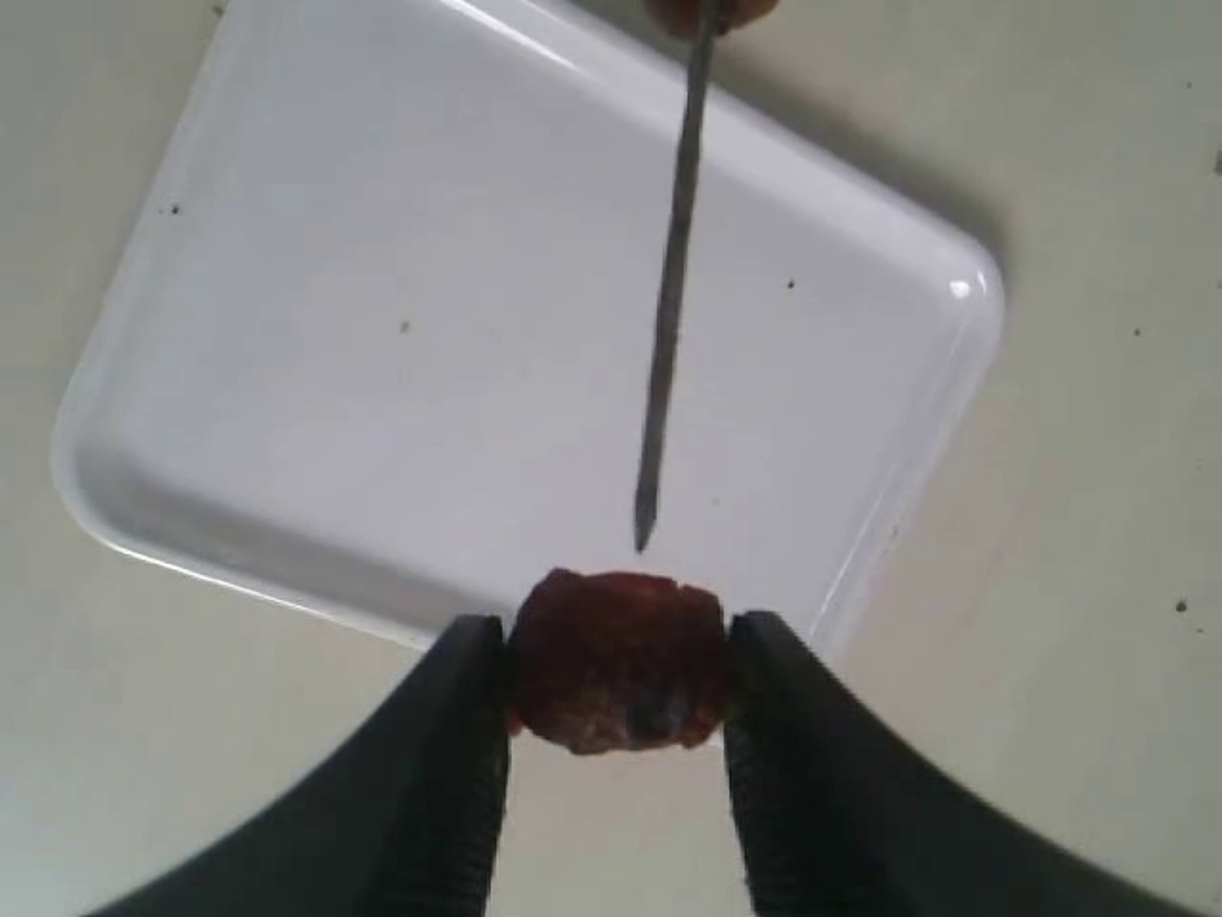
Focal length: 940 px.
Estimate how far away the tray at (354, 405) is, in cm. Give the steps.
Actual span ≈ 26.2 cm
Opposite edges: (150, 196), (903, 509)
Apparent span = √((903 - 150)² + (509 - 196)²) = 815 px
Depth = focal length × actual span / apparent span = 940 × 26.2 / 815 = 30.2 cm
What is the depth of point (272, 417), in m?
0.282
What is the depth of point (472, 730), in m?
0.095
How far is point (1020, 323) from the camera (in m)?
0.341
